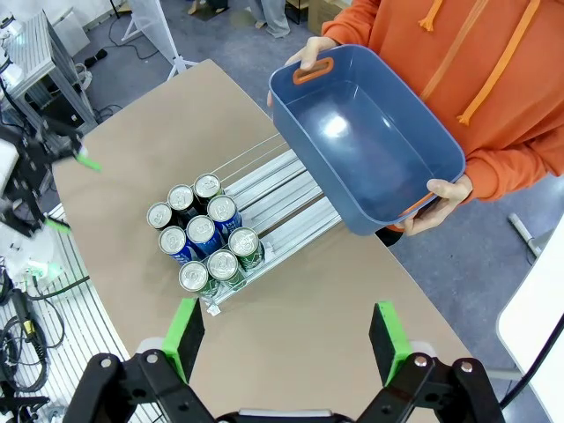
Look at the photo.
Based on this photo, what's the distance between the bare white lanes located at (282,189) and point (125,48), in centimeters? Answer in JSON.
=> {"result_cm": 239}
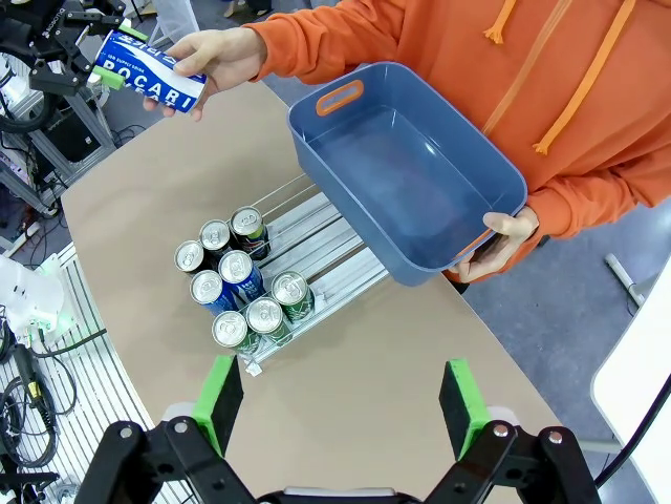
Based on this photo, what's the distance between the dispenser located at (325,258) and point (636,352), in centimeters? Answer in JSON.
=> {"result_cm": 71}
